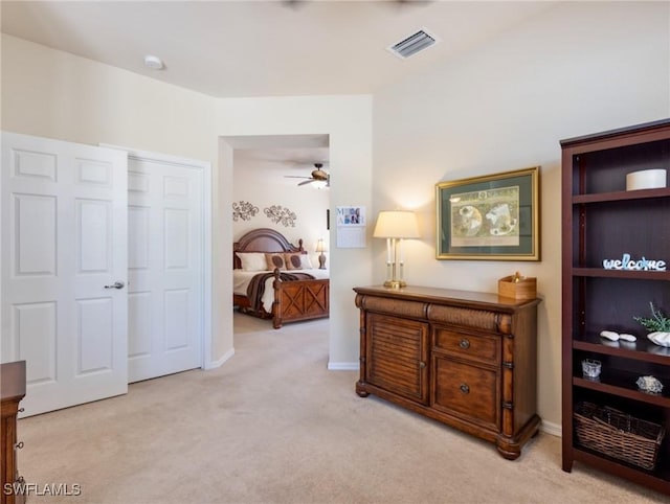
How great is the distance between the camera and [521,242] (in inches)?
92.1

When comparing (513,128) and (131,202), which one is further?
(131,202)

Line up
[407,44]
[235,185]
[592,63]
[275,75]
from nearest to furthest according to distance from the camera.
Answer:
[592,63], [407,44], [275,75], [235,185]

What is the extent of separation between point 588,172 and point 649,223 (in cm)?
41

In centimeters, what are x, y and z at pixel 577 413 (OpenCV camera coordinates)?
(132, 88, 185)

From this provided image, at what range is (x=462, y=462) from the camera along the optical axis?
1894 mm

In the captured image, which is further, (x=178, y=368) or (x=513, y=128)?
(x=178, y=368)

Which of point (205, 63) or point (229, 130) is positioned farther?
point (229, 130)

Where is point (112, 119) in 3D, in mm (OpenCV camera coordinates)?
(-1899, -1131, 2906)

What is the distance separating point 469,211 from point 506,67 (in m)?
1.04

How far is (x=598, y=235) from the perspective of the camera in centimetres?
196

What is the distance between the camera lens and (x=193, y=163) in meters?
3.36

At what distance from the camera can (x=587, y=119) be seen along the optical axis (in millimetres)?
2066

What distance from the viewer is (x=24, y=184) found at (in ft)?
7.89

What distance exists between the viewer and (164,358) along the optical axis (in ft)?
10.6

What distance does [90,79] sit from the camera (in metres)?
2.80

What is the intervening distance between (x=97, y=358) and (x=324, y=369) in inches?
75.9

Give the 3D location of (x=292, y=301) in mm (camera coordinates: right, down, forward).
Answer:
(-665, 780, 5340)

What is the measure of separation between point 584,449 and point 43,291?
3594mm

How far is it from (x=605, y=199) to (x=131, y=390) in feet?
11.8

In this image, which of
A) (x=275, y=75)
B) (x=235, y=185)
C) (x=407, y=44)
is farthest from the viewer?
(x=235, y=185)

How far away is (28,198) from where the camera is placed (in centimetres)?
243

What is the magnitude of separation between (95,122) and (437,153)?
9.39ft
